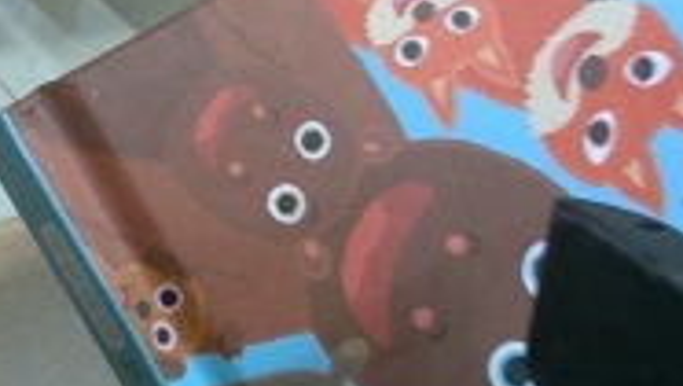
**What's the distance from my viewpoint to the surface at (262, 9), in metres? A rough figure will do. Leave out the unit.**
0.12

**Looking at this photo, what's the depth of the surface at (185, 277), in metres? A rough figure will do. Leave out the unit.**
0.12

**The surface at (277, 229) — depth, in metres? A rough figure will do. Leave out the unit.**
0.12

